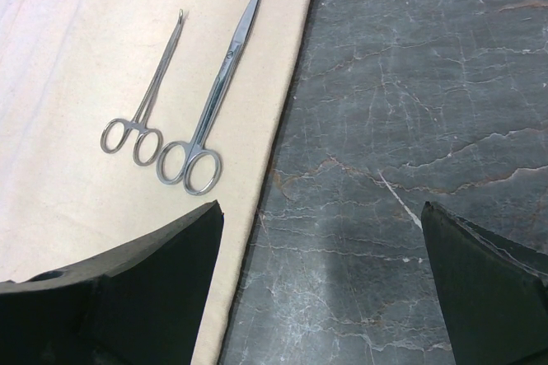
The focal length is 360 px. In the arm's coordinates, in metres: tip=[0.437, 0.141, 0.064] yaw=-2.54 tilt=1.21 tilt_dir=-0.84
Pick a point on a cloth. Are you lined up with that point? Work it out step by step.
Cloth: at (75, 26)
Spot straight below the gripper: (352, 226)
Error right in the image ≈ -0.262 m
Error up in the image ≈ 0.197 m
Image right, in the arm's axes = (cos(yaw), sin(yaw)) = (cos(-2.54), sin(-2.54)) = (-0.824, -0.566)
Image up, in the arm's axes = (-sin(yaw), cos(yaw)) = (0.566, -0.824)
Move = error right × image right + error up × image up = -0.262 × (-0.824, -0.566) + 0.197 × (0.566, -0.824) = (0.327, -0.014) m
Target = tip + move = (0.437, 0.141) + (0.327, -0.014) = (0.764, 0.127) m
Length of the move = √(0.327² + (-0.014)²) = 0.327 m
Lined up (within 0.02 m)? 0.327 ≥ 0.02, so no
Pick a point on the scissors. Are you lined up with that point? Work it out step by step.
Scissors: at (135, 124)
Spot straight below the gripper: (352, 226)
Error right in the image ≈ -0.169 m
Error up in the image ≈ 0.084 m
Image right, in the arm's axes = (cos(yaw), sin(yaw)) = (cos(-2.54), sin(-2.54)) = (-0.824, -0.566)
Image up, in the arm's axes = (-sin(yaw), cos(yaw)) = (0.566, -0.824)
Move = error right × image right + error up × image up = -0.169 × (-0.824, -0.566) + 0.084 × (0.566, -0.824) = (0.187, 0.026) m
Target = tip + move = (0.437, 0.141) + (0.187, 0.026) = (0.624, 0.167) m
Length of the move = √(0.187² + 0.026²) = 0.189 m
Lined up (within 0.02 m)? 0.189 ≥ 0.02, so no
